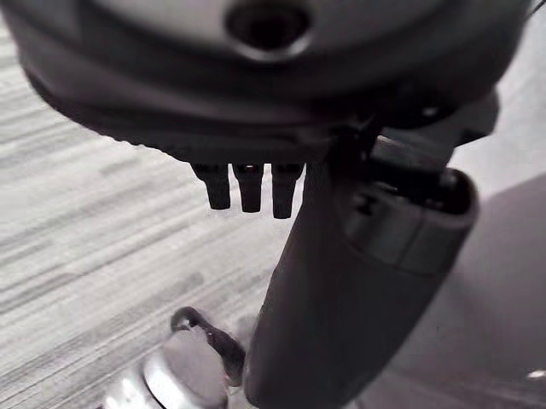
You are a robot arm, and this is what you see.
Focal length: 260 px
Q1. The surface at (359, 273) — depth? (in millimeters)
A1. roughly 67 mm

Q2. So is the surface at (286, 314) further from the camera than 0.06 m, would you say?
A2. yes

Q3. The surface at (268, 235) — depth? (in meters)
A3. roughly 0.67 m

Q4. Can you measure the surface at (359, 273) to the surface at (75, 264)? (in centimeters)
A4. roughly 69 cm

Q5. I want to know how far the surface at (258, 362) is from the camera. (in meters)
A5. roughly 0.10 m

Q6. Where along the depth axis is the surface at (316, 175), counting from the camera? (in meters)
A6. roughly 0.07 m

